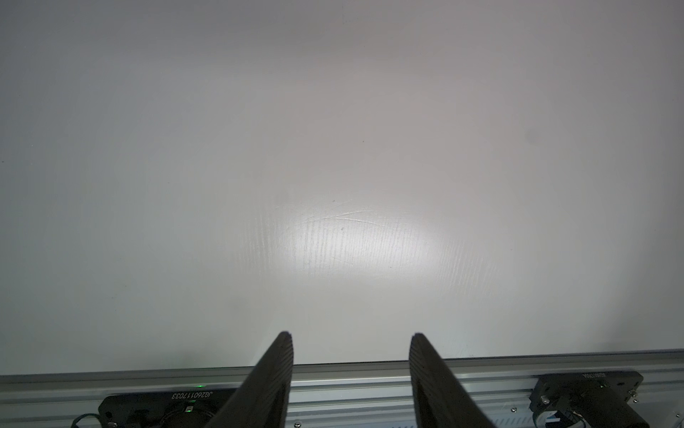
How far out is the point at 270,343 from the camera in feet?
0.97

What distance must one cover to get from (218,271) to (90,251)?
0.11 meters

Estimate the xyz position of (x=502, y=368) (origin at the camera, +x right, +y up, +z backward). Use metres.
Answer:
(0.243, -0.223, -0.364)

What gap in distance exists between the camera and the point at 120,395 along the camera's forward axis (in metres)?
0.28

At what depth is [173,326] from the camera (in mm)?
266

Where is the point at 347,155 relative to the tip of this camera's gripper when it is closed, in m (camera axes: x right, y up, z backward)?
(0.003, 0.100, -0.131)

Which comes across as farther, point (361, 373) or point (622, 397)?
point (622, 397)

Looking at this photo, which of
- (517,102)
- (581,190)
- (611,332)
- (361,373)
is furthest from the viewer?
(611,332)

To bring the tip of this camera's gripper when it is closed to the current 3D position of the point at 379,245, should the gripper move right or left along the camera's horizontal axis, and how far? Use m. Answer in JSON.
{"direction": "right", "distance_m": 0.040}

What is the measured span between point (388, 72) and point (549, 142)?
0.611 feet

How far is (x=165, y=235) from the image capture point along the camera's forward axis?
229mm

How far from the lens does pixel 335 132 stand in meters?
0.22

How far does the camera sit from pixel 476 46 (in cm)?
20.9

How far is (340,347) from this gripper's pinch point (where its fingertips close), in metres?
0.24

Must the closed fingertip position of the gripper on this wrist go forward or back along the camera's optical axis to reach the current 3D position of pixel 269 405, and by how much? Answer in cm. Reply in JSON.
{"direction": "back", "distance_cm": 2.5}

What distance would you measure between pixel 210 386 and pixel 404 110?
0.37 m

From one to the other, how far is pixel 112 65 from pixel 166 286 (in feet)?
0.62

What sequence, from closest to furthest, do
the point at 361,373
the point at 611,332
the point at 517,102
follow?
the point at 517,102, the point at 361,373, the point at 611,332

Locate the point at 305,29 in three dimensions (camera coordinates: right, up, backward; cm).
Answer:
(-3.0, 13.4, -18.7)

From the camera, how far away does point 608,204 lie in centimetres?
28.9

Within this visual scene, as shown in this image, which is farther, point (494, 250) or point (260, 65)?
point (494, 250)

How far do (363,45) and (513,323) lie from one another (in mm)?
384

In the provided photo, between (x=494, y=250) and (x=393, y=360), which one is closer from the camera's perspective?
(x=494, y=250)

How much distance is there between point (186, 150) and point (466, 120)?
25.7cm

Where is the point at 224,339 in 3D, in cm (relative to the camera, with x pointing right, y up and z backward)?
(-14.1, -14.1, -28.2)

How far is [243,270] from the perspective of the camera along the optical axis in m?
0.25

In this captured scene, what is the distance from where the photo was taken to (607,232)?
0.998 ft
